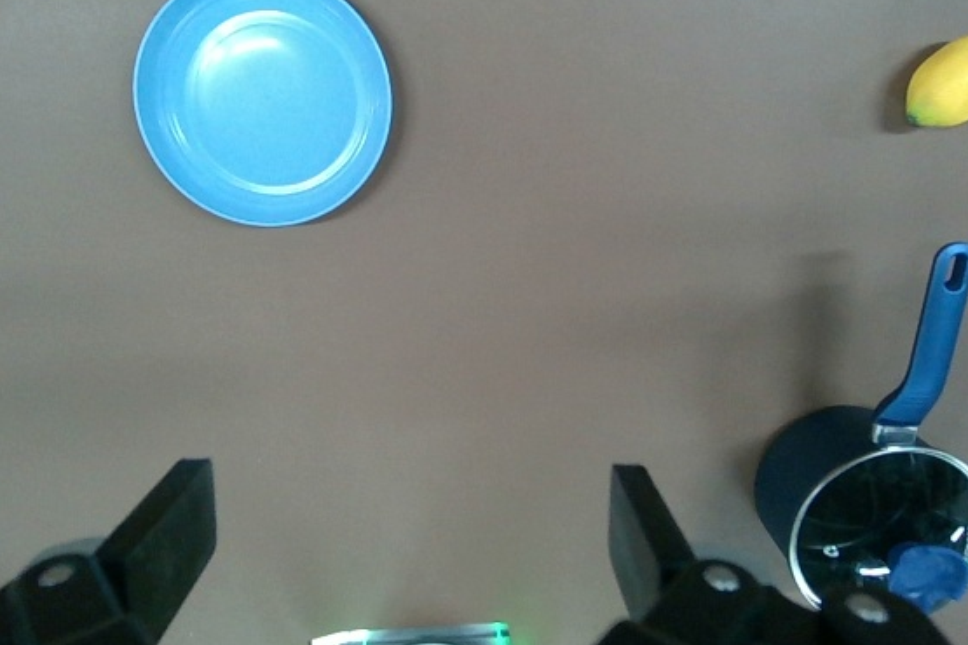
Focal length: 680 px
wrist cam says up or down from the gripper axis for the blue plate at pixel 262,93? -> Up.
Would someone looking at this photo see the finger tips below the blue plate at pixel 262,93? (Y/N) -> Y.
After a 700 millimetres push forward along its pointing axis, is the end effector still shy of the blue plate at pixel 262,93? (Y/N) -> N.
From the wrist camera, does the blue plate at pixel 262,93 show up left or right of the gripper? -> Left.
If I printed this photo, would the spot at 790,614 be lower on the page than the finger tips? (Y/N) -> Y.
